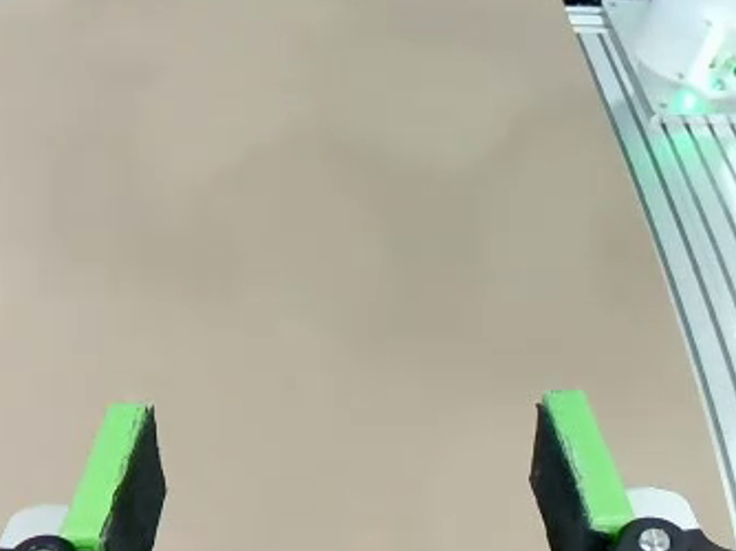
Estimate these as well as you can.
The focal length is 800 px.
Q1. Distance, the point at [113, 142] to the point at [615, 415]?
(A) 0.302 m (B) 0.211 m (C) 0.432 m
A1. (C) 0.432 m

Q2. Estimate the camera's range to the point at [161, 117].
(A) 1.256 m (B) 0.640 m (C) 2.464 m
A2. (B) 0.640 m

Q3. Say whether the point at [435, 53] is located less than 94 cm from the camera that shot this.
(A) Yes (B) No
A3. (A) Yes

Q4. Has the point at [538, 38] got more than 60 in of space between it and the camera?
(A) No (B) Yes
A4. (A) No

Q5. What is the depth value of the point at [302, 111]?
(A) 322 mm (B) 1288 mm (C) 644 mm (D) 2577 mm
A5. (C) 644 mm

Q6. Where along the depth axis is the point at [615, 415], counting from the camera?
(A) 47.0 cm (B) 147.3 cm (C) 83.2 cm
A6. (A) 47.0 cm

